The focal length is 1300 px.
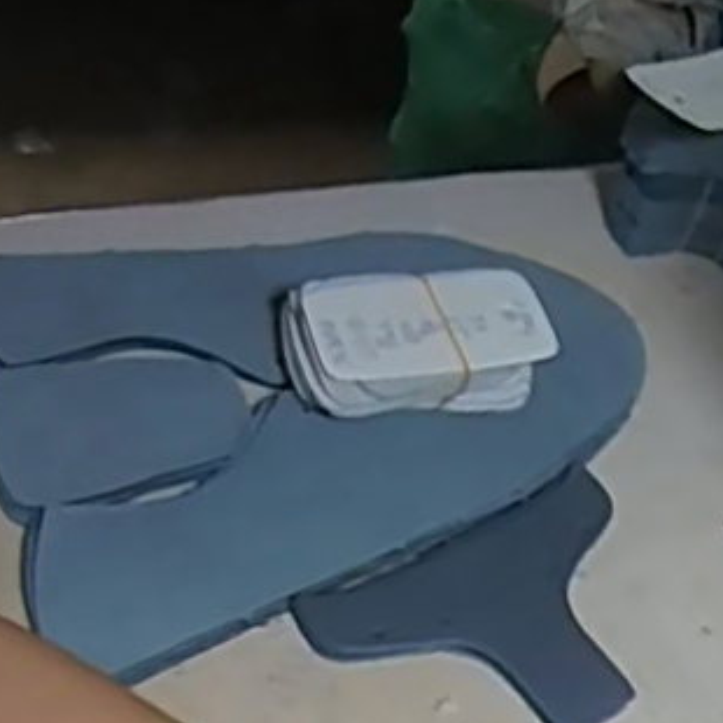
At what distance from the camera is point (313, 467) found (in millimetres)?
523

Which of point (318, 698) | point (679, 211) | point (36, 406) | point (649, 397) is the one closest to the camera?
point (318, 698)

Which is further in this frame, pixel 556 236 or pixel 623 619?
pixel 556 236

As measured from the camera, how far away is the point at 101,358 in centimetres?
56.0

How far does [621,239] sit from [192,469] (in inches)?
10.57

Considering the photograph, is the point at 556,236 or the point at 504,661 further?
the point at 556,236

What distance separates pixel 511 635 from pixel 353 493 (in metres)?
0.078

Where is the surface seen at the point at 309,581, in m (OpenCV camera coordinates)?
(-0.020, 0.082, 0.494)

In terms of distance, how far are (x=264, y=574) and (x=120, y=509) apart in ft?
0.208

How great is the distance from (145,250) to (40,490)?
14.7cm

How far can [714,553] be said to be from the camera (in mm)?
549

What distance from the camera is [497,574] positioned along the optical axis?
513mm

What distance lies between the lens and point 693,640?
51.9 centimetres

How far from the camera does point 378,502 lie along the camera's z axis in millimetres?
519

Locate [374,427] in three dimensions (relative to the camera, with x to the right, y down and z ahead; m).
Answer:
(0.005, 0.027, 0.535)

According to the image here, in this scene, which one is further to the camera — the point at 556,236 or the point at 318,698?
the point at 556,236

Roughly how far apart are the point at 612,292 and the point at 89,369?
0.842 feet

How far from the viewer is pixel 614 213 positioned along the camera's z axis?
0.675 meters

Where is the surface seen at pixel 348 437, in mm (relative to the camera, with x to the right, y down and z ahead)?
(-6, 30, 532)

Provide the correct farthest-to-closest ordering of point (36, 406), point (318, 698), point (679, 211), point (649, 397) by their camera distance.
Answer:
point (679, 211)
point (649, 397)
point (36, 406)
point (318, 698)

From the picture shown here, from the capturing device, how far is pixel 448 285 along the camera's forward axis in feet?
1.873

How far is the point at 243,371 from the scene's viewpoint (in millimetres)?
572

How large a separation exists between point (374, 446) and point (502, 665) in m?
0.097
